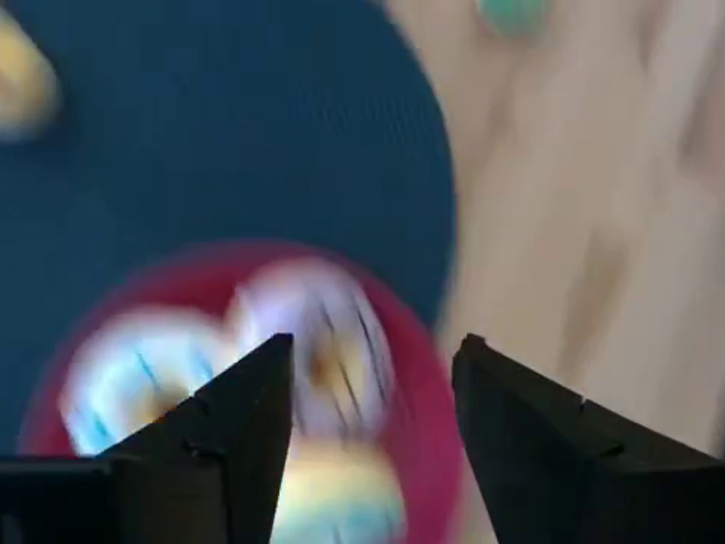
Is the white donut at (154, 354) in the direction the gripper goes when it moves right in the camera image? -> no
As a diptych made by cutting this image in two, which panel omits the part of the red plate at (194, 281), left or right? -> right
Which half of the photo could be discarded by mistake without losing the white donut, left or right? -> right
